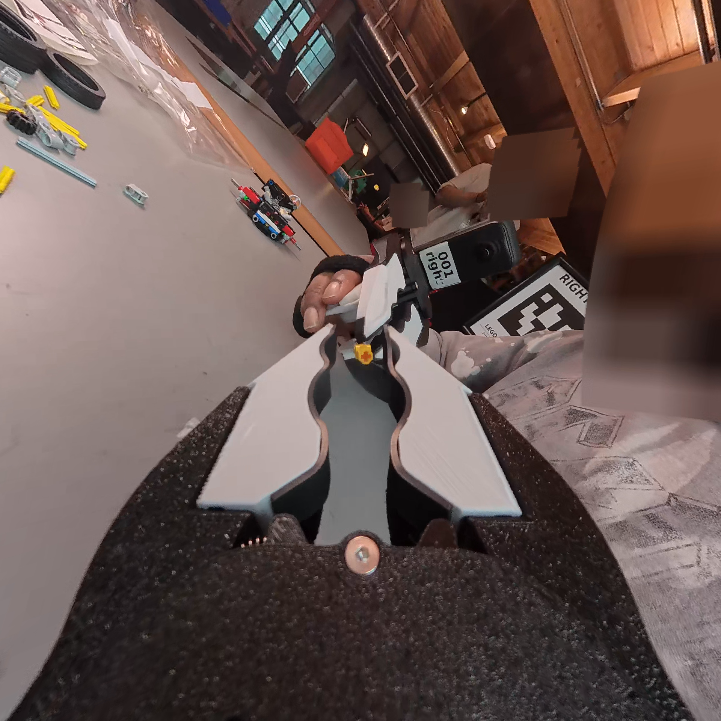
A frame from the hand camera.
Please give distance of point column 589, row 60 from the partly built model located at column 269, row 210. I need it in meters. About 4.282 metres
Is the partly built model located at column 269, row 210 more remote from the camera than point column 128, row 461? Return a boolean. True
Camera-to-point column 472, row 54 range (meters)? About 3.483 metres
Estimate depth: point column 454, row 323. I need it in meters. About 1.230 metres
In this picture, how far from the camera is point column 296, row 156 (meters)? About 1.026 metres
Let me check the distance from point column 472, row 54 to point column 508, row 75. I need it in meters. About 0.516 metres
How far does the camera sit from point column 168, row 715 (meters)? About 0.036 metres
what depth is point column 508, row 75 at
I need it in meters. About 3.359 metres
